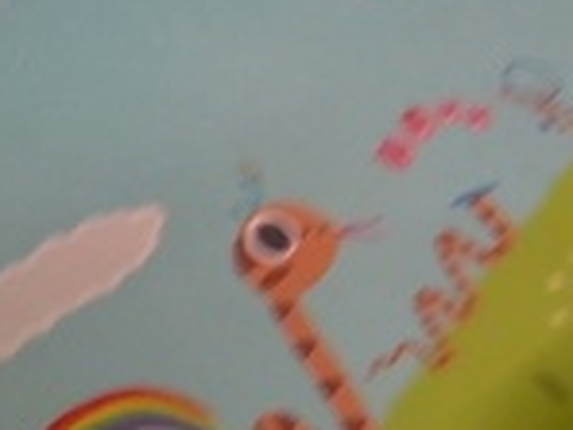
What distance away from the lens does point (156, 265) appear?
0.09 m

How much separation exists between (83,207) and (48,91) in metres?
0.02

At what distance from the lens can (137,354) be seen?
9.0 cm

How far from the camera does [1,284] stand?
0.09 metres

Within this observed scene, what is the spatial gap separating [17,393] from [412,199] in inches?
1.98

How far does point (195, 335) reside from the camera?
0.300 feet

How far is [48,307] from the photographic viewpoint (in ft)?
0.29

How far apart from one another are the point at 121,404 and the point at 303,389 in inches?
0.78

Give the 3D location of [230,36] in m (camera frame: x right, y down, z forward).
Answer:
(-0.007, -0.022, 0.107)

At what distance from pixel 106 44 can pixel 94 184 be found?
0.062 feet

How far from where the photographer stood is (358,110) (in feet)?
0.34

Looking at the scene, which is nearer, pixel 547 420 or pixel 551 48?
pixel 547 420

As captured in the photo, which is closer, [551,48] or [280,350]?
[280,350]

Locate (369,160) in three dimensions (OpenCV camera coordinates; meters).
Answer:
(0.010, -0.006, 0.102)

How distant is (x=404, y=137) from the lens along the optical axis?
10.5 centimetres

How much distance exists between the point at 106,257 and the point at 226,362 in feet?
0.06

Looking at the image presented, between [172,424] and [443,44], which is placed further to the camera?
[443,44]

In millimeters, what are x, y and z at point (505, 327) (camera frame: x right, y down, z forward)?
(25, 13, 97)

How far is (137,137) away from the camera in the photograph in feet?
0.33

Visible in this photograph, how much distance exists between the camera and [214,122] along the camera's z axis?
0.332ft

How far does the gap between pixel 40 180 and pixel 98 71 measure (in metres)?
0.02
